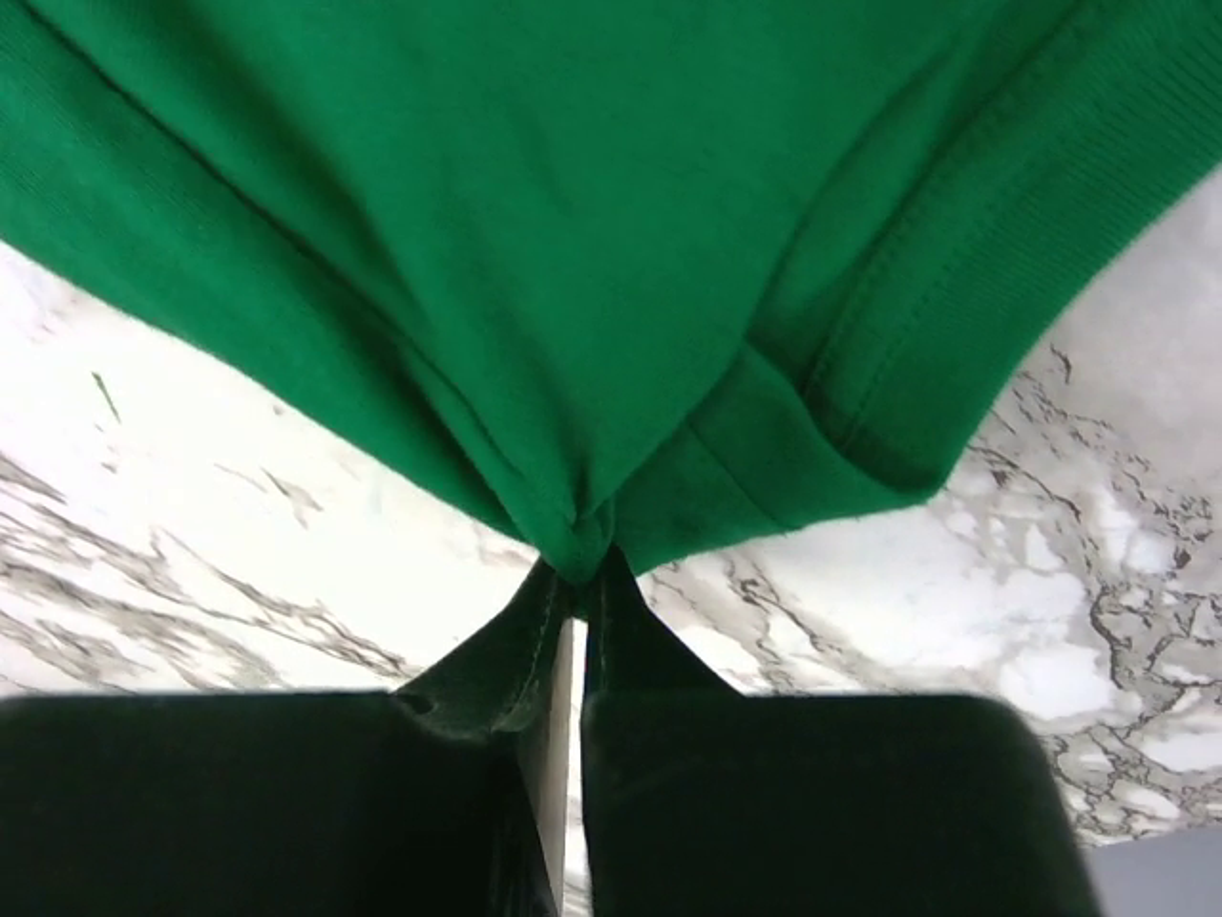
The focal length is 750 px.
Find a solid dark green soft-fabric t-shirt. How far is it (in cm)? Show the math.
Location: (676, 277)
Edge pixels: (88, 290), (1077, 290)
Size in pixels = 1077 − 88 = 989 px
Physical size ≈ 15.3 cm
Depth = focal length × physical size ÷ size in pixels = 750 × 15.3 ÷ 989 = 11.6 cm
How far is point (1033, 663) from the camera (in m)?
0.166
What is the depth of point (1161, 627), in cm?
15.1
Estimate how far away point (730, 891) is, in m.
0.029
